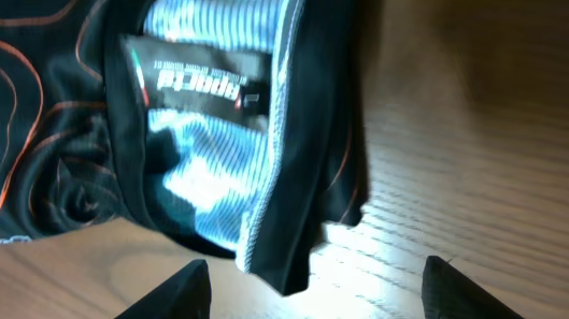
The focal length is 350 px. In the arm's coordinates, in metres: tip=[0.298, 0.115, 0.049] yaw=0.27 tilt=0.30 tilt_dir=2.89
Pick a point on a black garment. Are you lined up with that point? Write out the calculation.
Black garment: at (60, 175)
Spot straight below the gripper: (350, 205)
Offset right in the image ≈ -0.146 m
Offset up in the image ≈ 0.003 m
Image right, in the arm's axes = (cos(yaw), sin(yaw)) = (cos(0.27), sin(0.27)) = (0.964, 0.267)
Image up, in the arm's axes = (-sin(yaw), cos(yaw)) = (-0.267, 0.964)
Move = offset right × image right + offset up × image up = -0.146 × (0.964, 0.267) + 0.003 × (-0.267, 0.964) = (-0.142, -0.036) m
Goal = tip + move = (0.298, 0.115) + (-0.142, -0.036) = (0.156, 0.079) m
Distance to move = √((-0.142)² + (-0.036)²) = 0.146 m
Lined up (within 0.02 m)? 0.146 ≥ 0.02, so no
